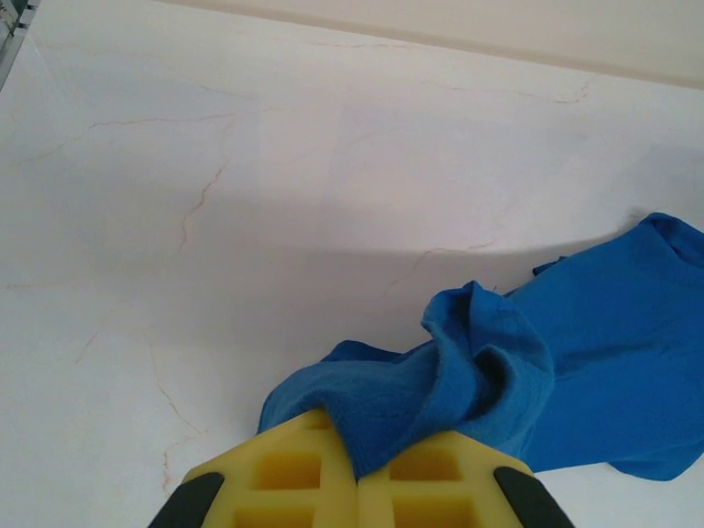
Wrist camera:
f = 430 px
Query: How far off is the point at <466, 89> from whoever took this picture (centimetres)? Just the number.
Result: 51.4
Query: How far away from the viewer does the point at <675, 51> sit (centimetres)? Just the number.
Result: 55.7
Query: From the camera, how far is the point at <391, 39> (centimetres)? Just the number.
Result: 52.6
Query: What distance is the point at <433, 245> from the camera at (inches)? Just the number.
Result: 16.2
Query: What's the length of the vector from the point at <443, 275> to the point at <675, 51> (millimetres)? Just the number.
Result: 468
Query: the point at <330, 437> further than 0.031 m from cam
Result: Yes
